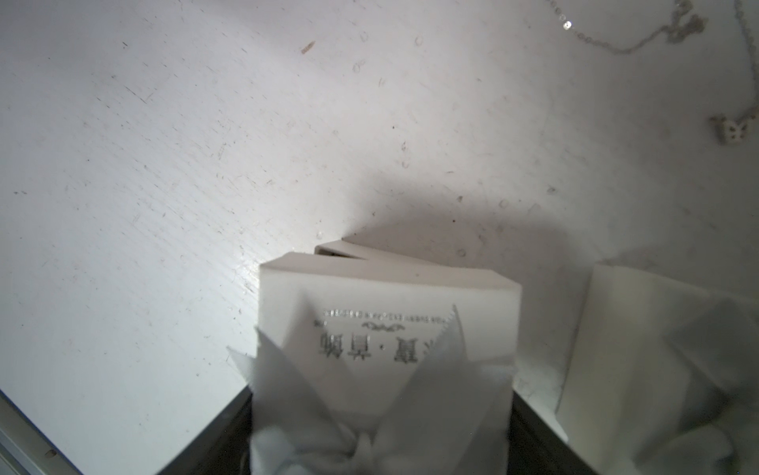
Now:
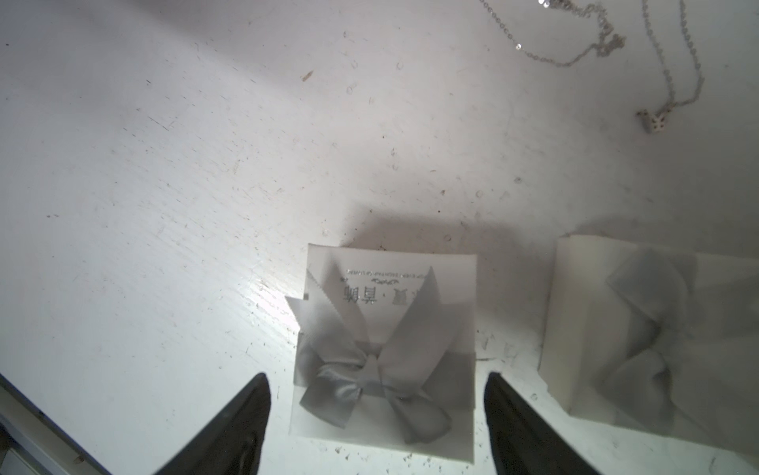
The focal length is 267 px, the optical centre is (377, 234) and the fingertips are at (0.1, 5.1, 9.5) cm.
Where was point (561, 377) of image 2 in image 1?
[589, 436]
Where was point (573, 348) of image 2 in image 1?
[609, 407]
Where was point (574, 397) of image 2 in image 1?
[605, 466]
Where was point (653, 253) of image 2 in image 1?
[731, 306]
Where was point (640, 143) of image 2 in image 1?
[710, 156]
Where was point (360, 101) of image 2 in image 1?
[369, 82]
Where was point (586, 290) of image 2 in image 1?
[632, 338]
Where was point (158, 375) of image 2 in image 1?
[131, 375]
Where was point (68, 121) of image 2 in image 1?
[36, 85]
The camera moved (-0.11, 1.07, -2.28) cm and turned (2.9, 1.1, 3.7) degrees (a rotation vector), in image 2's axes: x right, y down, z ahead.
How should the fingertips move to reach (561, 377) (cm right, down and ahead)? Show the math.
In image 1: (589, 436)
Lens distortion: small
Without the rotation = (589, 436) rotated by (-2.9, -1.1, -3.7) degrees = (602, 440)
Parallax in y = 440 - 377 = 63 px
Pixels from centre = 440 - 234 = 206 px
Depth = (focal length × move down - pixels from centre × move ahead) / parallax = (267 × 1.07 - 206 × (-2.28)) / 63 = (285.69 - (-469.68)) / 63 = 755.37 / 63 = 12.0 cm
Right of the camera ≈ 8.3 cm
Down from the camera ≈ 6.0 cm
Offset = (right, down, depth) - fingertips = (8.3, 6.0, 12.0) - (0.1, 5.1, 9.5) = (8.2, 0.9, 2.5) cm
Between the fingers? no
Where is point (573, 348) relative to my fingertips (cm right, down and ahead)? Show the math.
In image 1: (609, 407)
Lens distortion: small
Without the rotation = (609, 407) rotated by (-2.9, -1.1, -3.7) degrees = (619, 408)
Parallax in y = 408 - 348 = 60 px
Pixels from centre = 408 - 234 = 174 px
Depth = (focal length × move down - pixels from centre × move ahead) / parallax = (267 × 1.07 - 174 × (-2.28)) / 60 = (285.69 - (-396.72)) / 60 = 682.41 / 60 = 11.4 cm
Right of the camera ≈ 8.4 cm
Down from the camera ≈ 4.6 cm
Offset = (right, down, depth) - fingertips = (8.4, 4.6, 11.4) - (0.1, 5.1, 9.5) = (8.3, -0.5, 1.9) cm
Between the fingers? no
